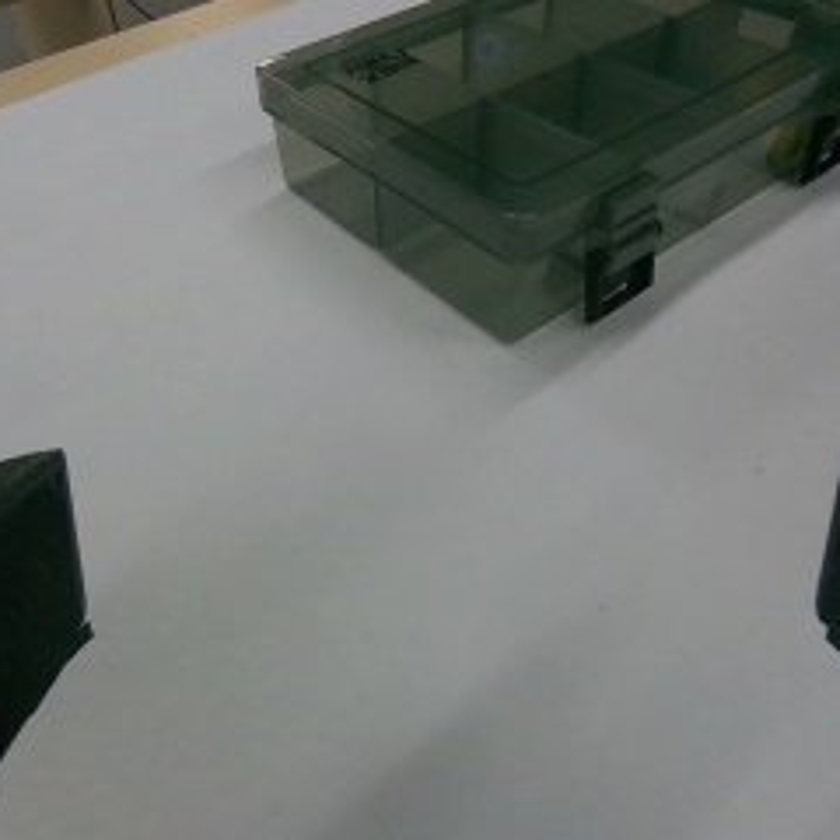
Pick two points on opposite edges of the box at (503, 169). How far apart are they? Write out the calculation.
Real size ≈ 20.5 cm
Edges: (285, 169), (827, 169)
Size in pixels = 827 - 285 = 542 px
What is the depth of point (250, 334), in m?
0.245
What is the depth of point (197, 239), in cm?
28.2
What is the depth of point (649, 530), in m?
0.189
